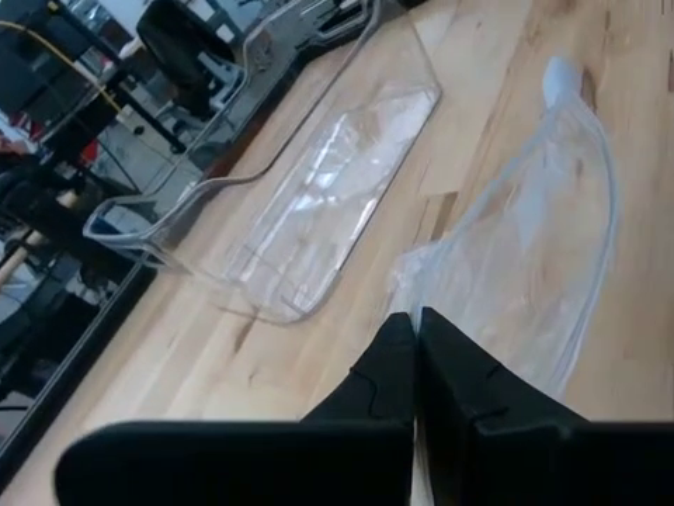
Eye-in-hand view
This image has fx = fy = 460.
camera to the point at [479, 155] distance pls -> 11.0 in
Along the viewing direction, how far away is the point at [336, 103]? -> 19.7 in
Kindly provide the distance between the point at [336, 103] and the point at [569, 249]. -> 14.2 in
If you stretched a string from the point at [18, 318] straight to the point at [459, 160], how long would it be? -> 99.4 in
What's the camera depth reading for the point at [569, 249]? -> 7.7 in
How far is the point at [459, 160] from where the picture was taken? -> 11.3 in
